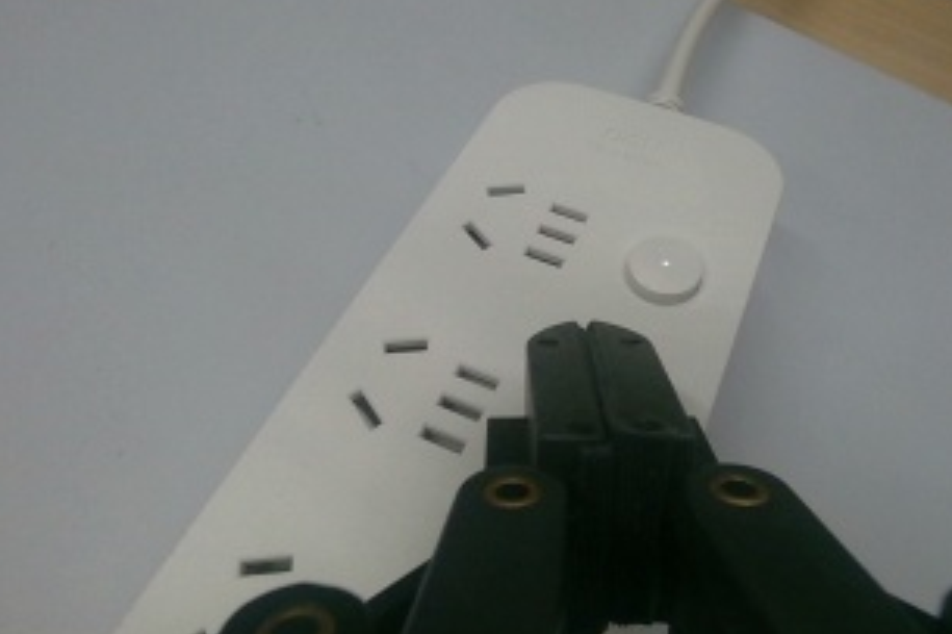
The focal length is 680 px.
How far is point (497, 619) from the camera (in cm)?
5.4
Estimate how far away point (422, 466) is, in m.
0.107
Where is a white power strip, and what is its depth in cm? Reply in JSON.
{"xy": [594, 220], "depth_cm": 13.6}
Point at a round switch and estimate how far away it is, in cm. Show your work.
Pixel: (663, 267)
Edges: (625, 271), (703, 271)
Span in pixels = 703 - 625 = 78 px
Real span ~ 1.5 cm
Depth = focal length * real span / span in pixels = 680 * 1.5 / 78 = 13.1 cm
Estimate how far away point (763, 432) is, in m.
0.147
